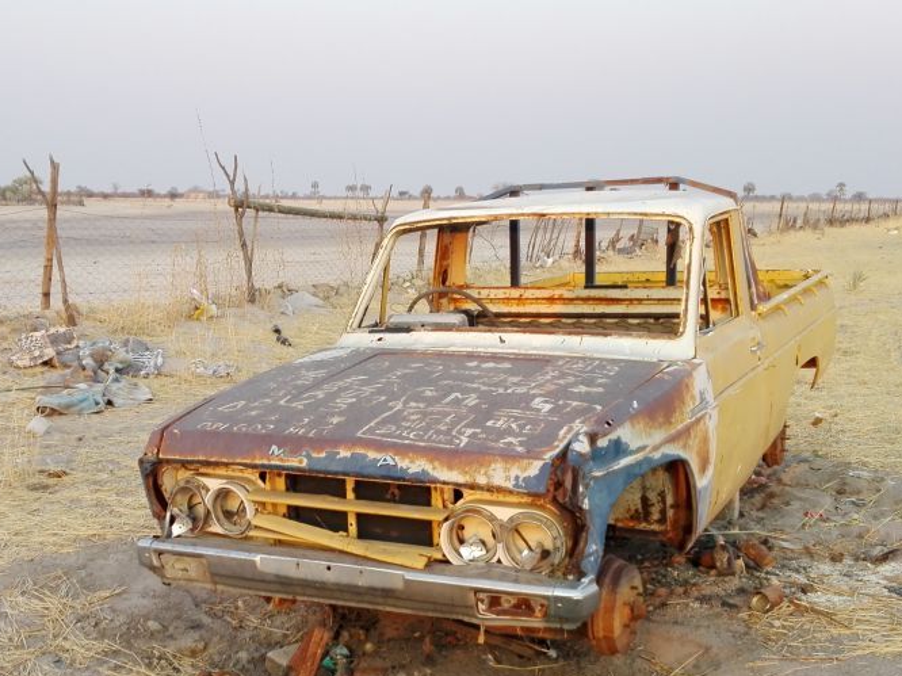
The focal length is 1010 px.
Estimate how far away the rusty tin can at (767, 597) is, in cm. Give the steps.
Opposite edges: (750, 609), (783, 589)
True size ≈ 15.6 cm
Size in pixels = √((783 - 750)² + (609 - 589)²) = 39 px
Depth = focal length · true size / size in pixels = 1010 · 15.6 / 39 = 404.0 cm
